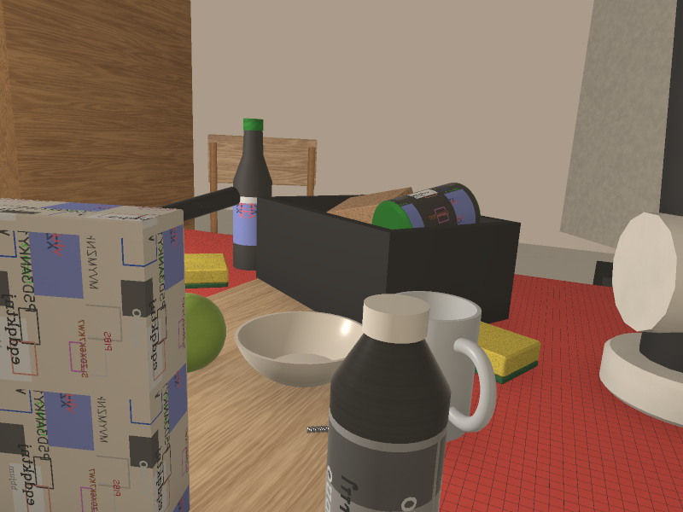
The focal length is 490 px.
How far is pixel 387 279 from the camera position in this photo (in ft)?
1.58

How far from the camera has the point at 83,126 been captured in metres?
1.55

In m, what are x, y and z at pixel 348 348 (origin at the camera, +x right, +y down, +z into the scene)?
(0.007, 0.086, 0.457)

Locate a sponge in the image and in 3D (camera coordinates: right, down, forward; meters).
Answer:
(205, 270), at (-0.184, 0.020, 0.667)

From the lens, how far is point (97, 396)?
0.21 metres

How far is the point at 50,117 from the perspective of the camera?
1446mm

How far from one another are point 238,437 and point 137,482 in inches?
4.79

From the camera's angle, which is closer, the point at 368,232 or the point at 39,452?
the point at 39,452

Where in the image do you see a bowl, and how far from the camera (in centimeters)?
[297, 346], 47.4 centimeters

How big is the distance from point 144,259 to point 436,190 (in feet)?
1.38

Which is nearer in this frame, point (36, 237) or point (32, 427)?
point (36, 237)

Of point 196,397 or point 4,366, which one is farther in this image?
point 196,397

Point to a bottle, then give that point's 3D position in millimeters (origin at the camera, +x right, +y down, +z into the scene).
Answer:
(249, 188), at (-139, -102, 745)

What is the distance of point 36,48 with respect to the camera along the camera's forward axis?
138.0 centimetres

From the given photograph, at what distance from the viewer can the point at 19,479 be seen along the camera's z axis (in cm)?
22.8

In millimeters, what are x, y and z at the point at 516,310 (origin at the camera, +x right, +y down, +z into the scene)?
(228, 71, 645)

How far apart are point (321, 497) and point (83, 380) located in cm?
15.1

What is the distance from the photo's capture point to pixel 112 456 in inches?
8.68

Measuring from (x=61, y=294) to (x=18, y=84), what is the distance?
1.46 meters

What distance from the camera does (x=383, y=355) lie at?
21.4 centimetres
